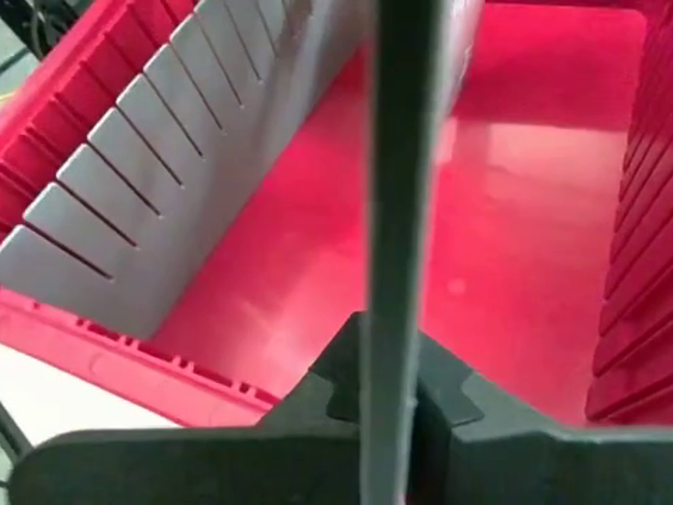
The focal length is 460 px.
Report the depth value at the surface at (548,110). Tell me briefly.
Depth: 0.346 metres.
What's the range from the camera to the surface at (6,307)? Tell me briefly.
Roughly 0.198 metres.
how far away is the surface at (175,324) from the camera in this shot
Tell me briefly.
Somewhere near 0.321 metres.
